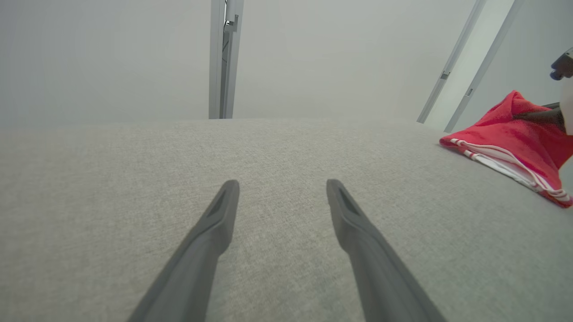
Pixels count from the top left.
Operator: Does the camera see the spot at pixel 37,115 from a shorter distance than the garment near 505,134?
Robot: no
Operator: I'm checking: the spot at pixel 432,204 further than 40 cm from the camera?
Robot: no
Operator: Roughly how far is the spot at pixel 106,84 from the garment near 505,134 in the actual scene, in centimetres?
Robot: 74.0 cm
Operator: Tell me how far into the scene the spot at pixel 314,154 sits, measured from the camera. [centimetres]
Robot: 23.5 cm
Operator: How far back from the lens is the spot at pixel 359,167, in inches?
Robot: 8.8 in
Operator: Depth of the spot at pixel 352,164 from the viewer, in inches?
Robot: 9.0 in
